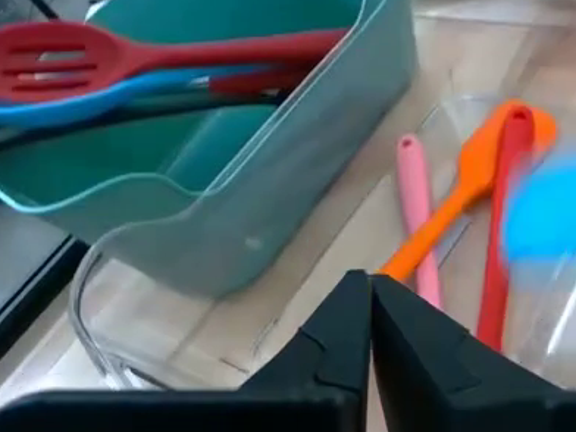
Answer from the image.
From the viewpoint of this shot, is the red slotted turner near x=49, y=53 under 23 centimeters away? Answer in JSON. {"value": false}
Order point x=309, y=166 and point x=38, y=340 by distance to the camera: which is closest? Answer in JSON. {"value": "point x=309, y=166"}
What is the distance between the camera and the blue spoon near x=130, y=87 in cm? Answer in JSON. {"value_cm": 27.9}
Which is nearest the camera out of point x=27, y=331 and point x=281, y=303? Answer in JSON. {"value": "point x=281, y=303"}
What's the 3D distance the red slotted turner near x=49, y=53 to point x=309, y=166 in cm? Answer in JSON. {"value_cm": 16.7}
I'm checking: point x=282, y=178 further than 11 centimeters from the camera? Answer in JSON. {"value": true}
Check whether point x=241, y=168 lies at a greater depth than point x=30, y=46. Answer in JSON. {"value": false}
